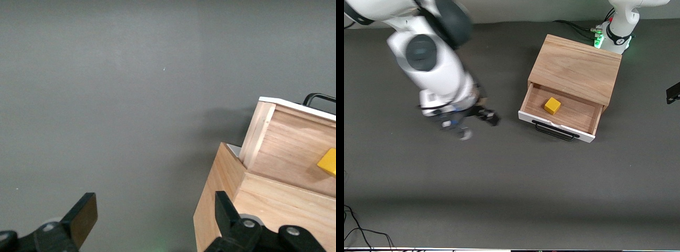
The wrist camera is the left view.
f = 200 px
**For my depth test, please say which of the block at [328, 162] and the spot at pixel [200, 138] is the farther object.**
spot at pixel [200, 138]

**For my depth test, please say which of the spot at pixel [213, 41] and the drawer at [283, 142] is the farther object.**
spot at pixel [213, 41]

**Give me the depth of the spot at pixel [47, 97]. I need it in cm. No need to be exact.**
56

